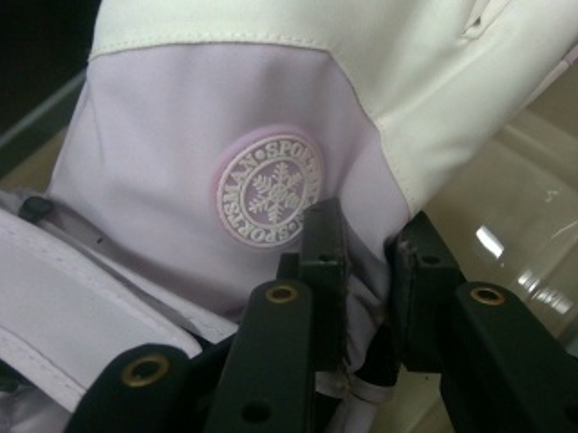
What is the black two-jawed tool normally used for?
Gripping and holding objects
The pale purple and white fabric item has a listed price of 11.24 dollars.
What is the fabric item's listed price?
11.24 dollars
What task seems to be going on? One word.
Grasping
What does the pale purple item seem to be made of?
Stitched fabric
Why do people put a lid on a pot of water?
A lid traps heat so the water boils faster.
what is distance of the round snowflake badge near column 270, row 190 to the camera
8.5 centimeters
